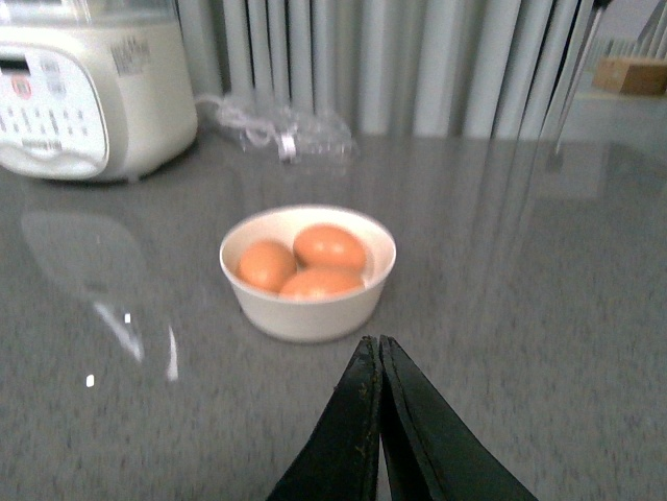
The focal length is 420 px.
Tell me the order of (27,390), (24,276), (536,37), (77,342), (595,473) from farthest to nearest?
(536,37) → (24,276) → (77,342) → (27,390) → (595,473)

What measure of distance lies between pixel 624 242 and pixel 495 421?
0.273 metres

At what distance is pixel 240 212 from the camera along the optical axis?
1.425ft

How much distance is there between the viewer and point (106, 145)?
0.433m

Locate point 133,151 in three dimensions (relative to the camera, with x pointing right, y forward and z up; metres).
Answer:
(-0.223, 0.459, 0.116)

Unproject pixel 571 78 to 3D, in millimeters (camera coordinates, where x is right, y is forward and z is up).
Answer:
(369, 639, 275)

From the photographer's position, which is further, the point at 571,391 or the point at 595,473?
the point at 571,391

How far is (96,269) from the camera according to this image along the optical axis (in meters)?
0.343

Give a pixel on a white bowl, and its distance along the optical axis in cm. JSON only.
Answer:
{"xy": [307, 314], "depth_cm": 24.6}

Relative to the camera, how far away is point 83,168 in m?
0.447

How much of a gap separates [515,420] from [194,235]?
1.001 feet

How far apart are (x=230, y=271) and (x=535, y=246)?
27.9 centimetres

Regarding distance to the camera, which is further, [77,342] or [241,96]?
[241,96]

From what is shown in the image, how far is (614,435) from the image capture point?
0.218m

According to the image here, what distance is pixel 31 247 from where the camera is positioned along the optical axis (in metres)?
0.370

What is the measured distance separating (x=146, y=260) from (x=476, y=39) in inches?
22.58

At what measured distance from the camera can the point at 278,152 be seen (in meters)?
0.588

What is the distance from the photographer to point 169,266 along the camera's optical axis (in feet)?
1.138
